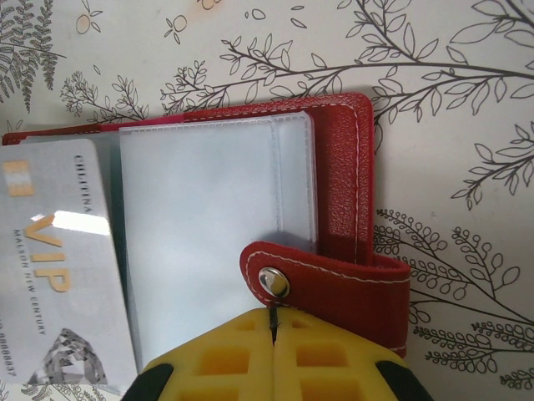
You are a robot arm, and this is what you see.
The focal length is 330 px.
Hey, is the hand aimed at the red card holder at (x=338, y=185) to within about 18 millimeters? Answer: Nope.
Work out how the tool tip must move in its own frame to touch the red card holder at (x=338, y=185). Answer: Right 17 millimeters, then up 40 millimeters, then forward 8 millimeters.
